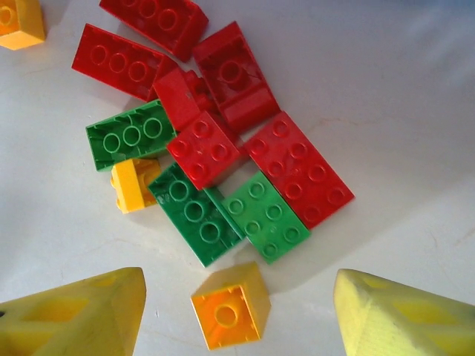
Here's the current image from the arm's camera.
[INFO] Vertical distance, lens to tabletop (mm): 187
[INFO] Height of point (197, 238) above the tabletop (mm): 20
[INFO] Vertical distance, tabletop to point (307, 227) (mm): 17
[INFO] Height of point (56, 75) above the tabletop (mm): 0
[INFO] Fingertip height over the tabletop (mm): 98
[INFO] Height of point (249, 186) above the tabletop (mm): 22
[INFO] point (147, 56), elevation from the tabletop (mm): 19
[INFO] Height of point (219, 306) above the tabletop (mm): 41
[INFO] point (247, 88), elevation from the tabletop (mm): 19
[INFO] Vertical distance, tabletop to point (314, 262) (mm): 0
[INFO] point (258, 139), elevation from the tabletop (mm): 22
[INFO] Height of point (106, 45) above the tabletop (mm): 20
